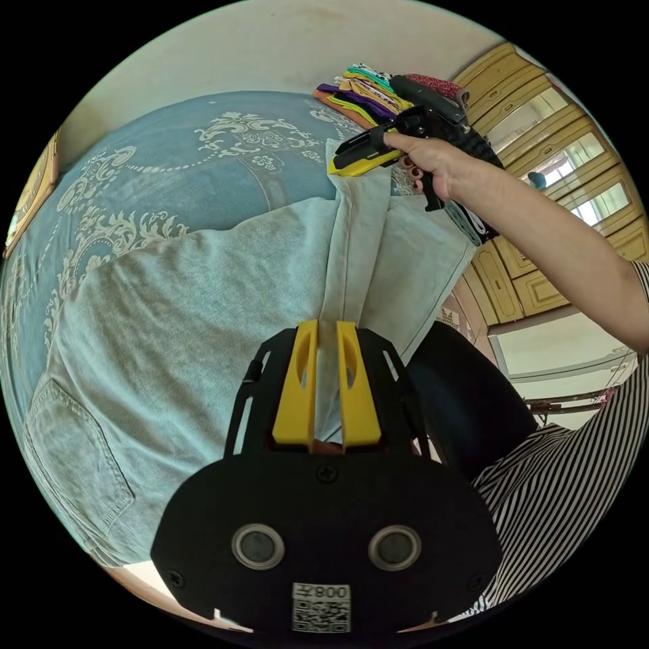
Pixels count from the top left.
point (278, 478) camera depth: 46 mm
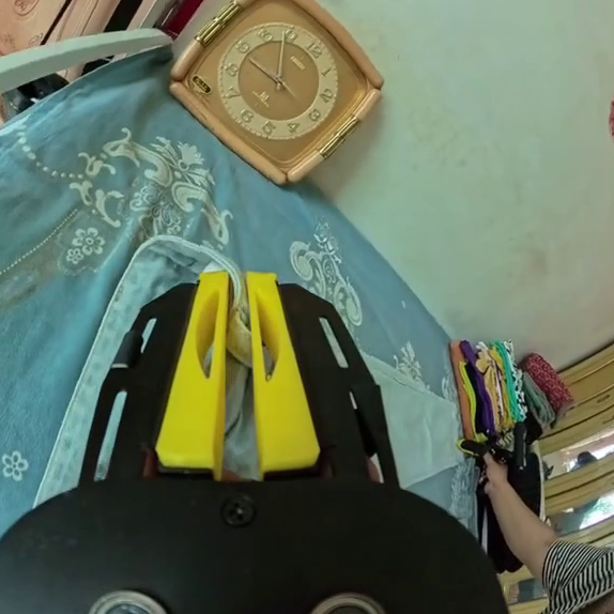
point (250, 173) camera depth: 716 mm
